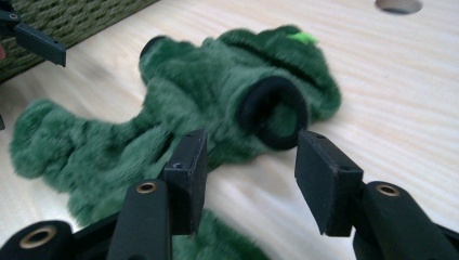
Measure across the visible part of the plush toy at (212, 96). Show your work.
Real span ≈ 25.4 cm
Edge pixels: (17, 170), (322, 55)
Span in pixels = √((322 - 17)² + (170 - 55)²) = 326 px
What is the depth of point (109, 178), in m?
0.16
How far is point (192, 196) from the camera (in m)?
0.07
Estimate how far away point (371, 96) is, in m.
0.20
